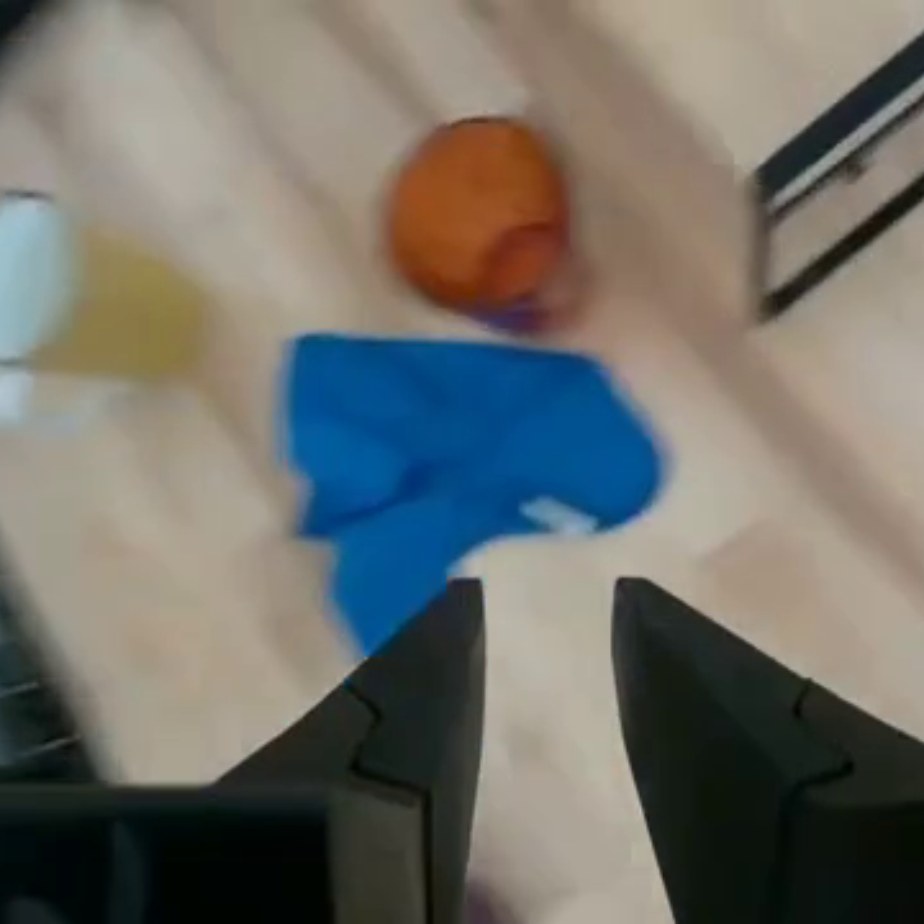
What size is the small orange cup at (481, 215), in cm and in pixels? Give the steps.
True size ~ 8.8 cm
Endpoints: (450, 309), (514, 119)
Size in the image = sqrt((514 - 450)**2 + (309 - 119)**2) = 200 px
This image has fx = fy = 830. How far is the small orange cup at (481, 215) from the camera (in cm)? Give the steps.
Distance from the camera = focal length * true size / size in the image = 830 * 8.8 / 200 = 36.5 cm
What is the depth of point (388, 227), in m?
0.378
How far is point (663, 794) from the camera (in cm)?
8.5
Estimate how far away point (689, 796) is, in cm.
7.7
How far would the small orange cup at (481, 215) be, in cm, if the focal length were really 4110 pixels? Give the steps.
Distance from the camera = focal length * true size / size in the image = 4110 * 8.8 / 200 = 180.8 cm
